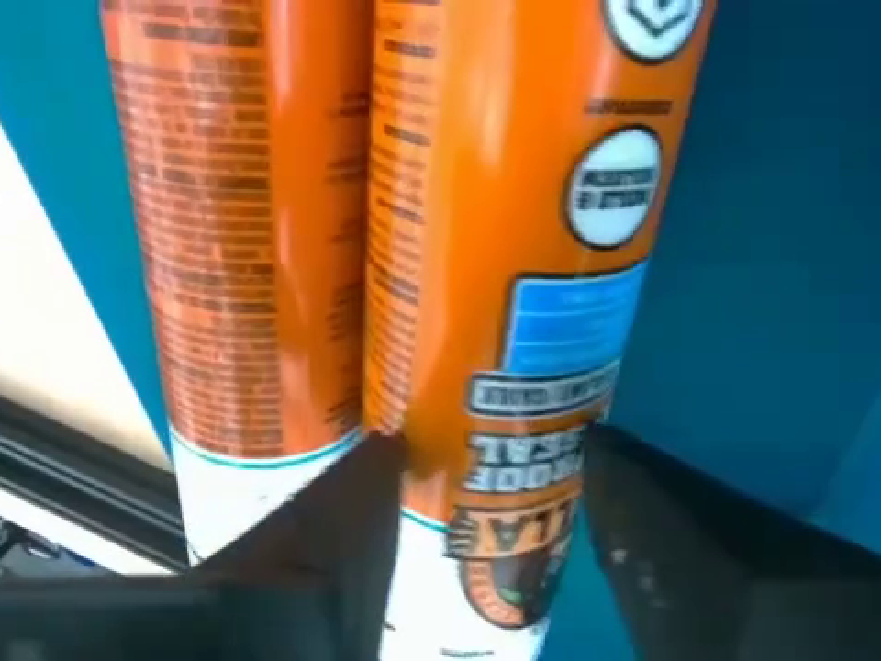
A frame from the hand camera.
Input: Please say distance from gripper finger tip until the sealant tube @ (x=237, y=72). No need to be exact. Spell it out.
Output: seven centimetres
